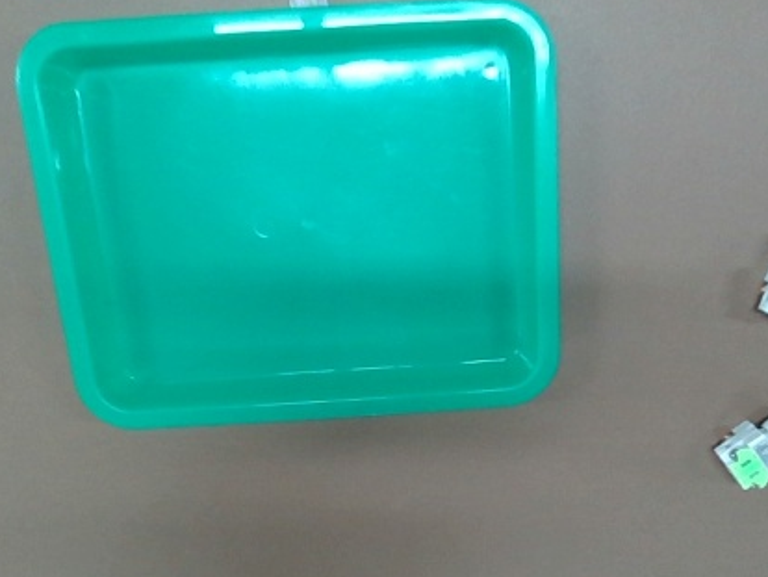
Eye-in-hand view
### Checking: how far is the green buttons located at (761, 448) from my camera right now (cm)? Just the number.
52.1

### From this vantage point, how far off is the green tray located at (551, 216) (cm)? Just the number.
47.7

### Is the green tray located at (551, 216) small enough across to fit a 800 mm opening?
yes

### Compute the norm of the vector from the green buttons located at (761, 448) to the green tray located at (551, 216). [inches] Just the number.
9.1

